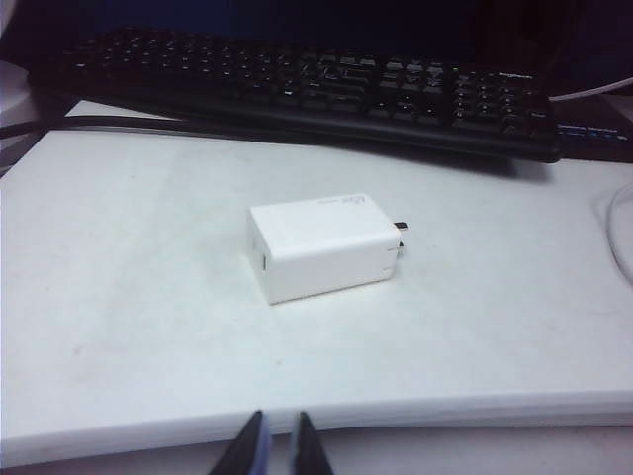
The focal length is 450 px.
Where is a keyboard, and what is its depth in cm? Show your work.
Pixel: (354, 96)
Opposite edges: (41, 64), (553, 119)
Apparent size = √((553 − 41)² + (119 − 64)²) = 515 px
Physical size ≈ 44.3 cm
Depth = focal length × physical size / apparent size = 450 × 44.3 / 515 = 38.7 cm
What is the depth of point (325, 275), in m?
0.22
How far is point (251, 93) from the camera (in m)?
0.37
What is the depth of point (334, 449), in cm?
19.7
